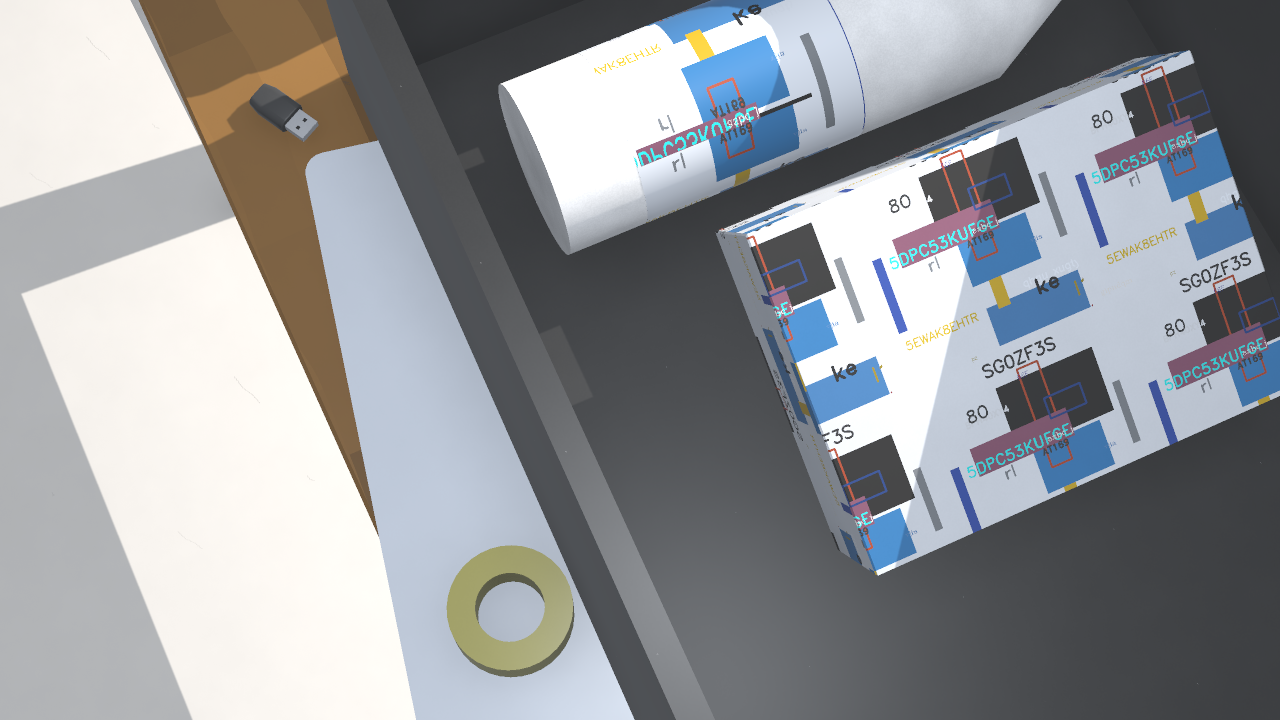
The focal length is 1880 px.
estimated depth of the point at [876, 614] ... 87.8 cm.
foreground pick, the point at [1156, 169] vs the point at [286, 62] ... The point at [1156, 169].
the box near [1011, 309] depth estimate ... 83.0 cm.
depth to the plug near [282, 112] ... 95.3 cm.
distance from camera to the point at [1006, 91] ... 96.7 cm.
